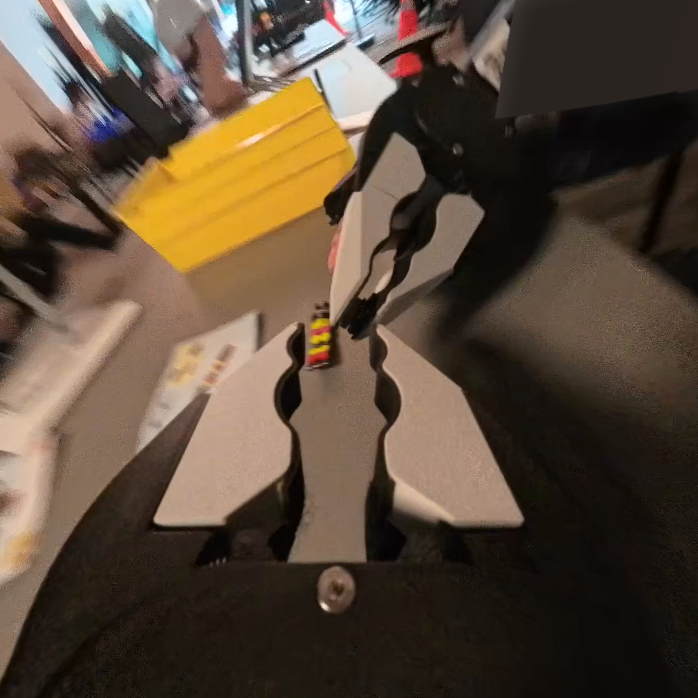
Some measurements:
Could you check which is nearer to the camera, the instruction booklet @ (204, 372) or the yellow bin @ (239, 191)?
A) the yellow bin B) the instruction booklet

B)

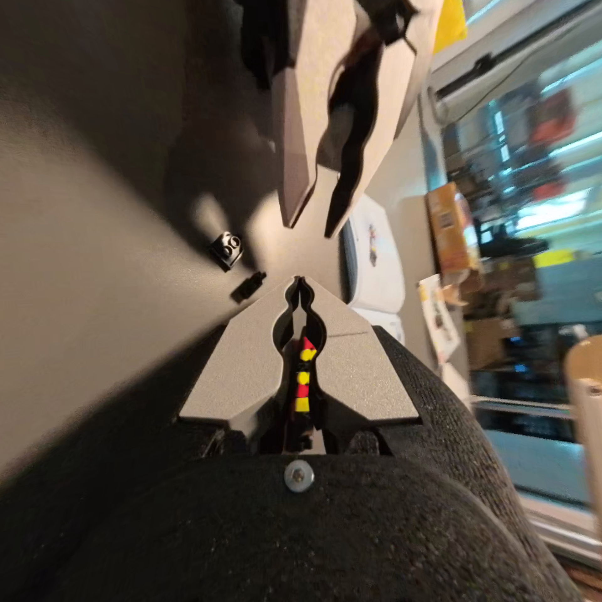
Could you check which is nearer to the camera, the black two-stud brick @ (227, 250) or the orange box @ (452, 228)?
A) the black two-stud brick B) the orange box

A)

